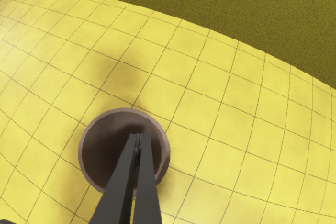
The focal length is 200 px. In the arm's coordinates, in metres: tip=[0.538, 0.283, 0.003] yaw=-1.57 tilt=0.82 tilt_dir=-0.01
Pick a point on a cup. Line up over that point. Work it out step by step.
Cup: at (112, 140)
Spot straight below the gripper: (145, 159)
Error right in the picture ≈ -0.031 m
Error up in the picture ≈ 0.012 m
Picture right, in the arm's axes = (cos(yaw), sin(yaw)) = (cos(-1.57), sin(-1.57)) = (0.001, -1.000)
Picture up, in the arm's axes = (-sin(yaw), cos(yaw)) = (1.000, 0.001)
Move = error right × picture right + error up × picture up = -0.031 × (0.001, -1.000) + 0.012 × (1.000, 0.001) = (0.012, 0.031) m
Goal = tip + move = (0.538, 0.283) + (0.012, 0.031) = (0.550, 0.314) m
Length of the move = √(0.012² + 0.031²) = 0.033 m
Lined up before moving (within 0.02 m)? 0.033 ≥ 0.02, so no
